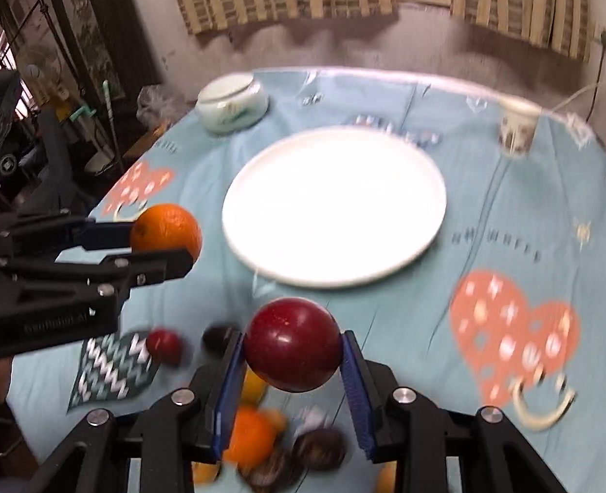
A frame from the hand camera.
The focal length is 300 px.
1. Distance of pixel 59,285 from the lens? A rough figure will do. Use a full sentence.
In camera coordinates, pixel 59,285 has a depth of 8 centimeters.
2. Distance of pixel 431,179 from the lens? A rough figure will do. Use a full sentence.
In camera coordinates, pixel 431,179 has a depth of 32 centimeters.
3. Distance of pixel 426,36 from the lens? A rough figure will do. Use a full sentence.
In camera coordinates, pixel 426,36 has a depth of 78 centimeters.
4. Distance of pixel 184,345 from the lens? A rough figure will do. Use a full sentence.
In camera coordinates, pixel 184,345 has a depth of 28 centimeters.
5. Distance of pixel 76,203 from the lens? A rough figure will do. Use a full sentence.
In camera coordinates, pixel 76,203 has a depth of 158 centimeters.
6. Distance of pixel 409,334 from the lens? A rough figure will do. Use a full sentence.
In camera coordinates, pixel 409,334 has a depth of 25 centimeters.
